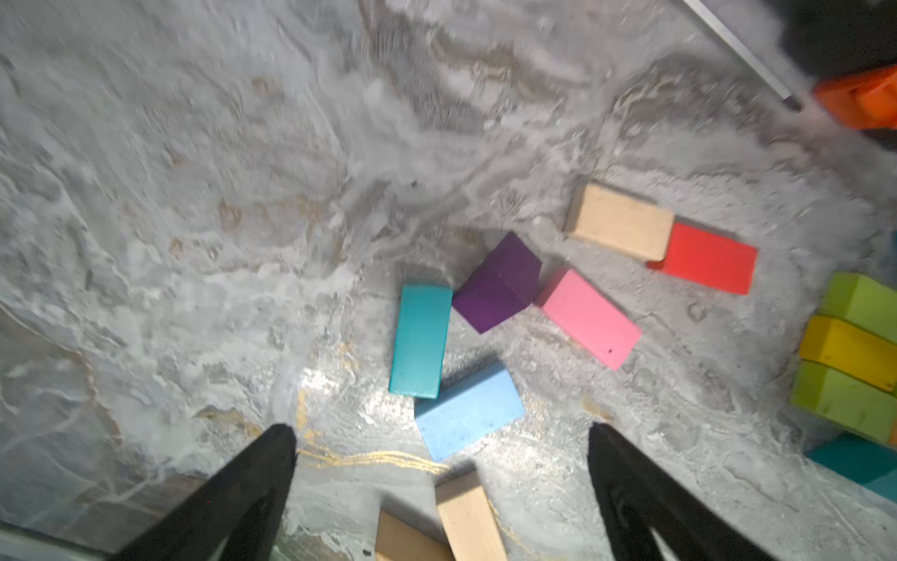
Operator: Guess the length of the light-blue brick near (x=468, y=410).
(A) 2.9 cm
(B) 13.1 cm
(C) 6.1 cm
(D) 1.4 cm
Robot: (C) 6.1 cm
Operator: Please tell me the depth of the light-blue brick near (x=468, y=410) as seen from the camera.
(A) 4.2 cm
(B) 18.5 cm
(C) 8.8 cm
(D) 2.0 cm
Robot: (B) 18.5 cm
